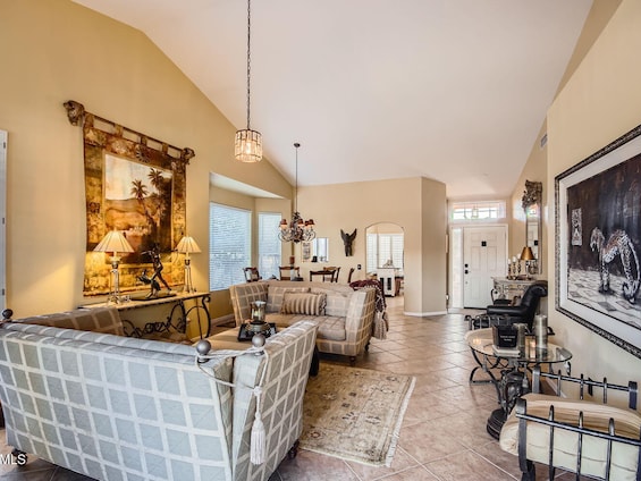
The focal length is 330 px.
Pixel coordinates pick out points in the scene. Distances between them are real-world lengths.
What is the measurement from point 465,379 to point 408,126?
413 cm

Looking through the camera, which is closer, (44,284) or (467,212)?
(44,284)

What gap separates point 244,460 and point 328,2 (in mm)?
4386

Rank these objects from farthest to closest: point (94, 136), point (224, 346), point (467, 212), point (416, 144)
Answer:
point (467, 212), point (416, 144), point (94, 136), point (224, 346)

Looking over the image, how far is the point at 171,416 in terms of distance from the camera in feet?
5.13

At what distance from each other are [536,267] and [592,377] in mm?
3874

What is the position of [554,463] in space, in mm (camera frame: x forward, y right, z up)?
(1604, 1102, -1054)

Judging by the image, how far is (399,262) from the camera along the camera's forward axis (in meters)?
11.9

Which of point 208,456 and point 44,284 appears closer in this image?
point 208,456

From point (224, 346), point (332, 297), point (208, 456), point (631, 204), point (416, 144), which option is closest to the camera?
point (208, 456)

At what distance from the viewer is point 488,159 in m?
6.55

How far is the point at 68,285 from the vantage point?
3562 millimetres

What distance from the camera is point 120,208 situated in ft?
13.7

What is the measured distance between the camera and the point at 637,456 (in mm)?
1477

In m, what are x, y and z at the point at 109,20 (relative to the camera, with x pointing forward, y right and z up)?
(4.04, -2.65, 2.75)

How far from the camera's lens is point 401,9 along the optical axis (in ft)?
12.4

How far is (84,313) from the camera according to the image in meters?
2.72

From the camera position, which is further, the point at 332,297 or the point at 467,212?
the point at 467,212

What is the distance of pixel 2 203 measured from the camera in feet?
9.70

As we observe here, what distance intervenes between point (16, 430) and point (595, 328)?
12.8ft

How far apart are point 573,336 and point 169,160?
5260mm

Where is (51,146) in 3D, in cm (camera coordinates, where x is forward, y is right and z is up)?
(341, -287, 100)

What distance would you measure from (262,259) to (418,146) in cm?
457
